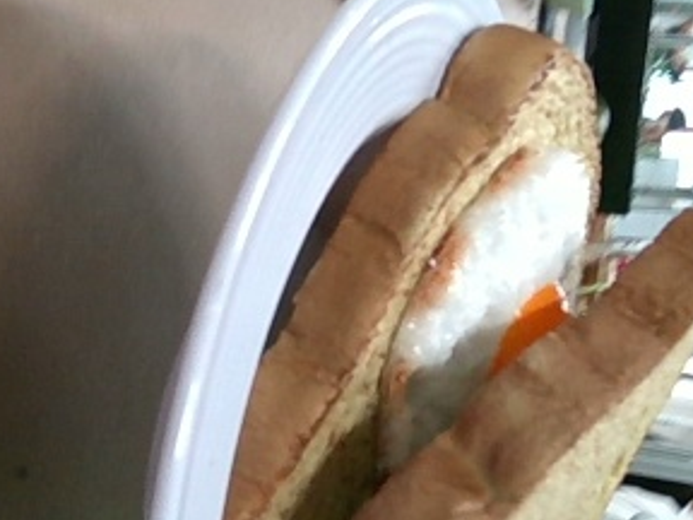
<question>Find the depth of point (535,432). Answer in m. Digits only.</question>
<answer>0.17</answer>
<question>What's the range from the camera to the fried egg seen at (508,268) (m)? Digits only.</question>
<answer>0.20</answer>
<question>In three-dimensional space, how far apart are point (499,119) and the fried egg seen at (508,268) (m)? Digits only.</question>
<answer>0.03</answer>
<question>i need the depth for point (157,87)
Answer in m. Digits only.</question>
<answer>0.23</answer>
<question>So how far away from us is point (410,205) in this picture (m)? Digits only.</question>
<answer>0.18</answer>
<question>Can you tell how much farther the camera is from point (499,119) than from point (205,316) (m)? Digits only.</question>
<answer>0.07</answer>
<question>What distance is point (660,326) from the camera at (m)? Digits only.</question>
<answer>0.19</answer>
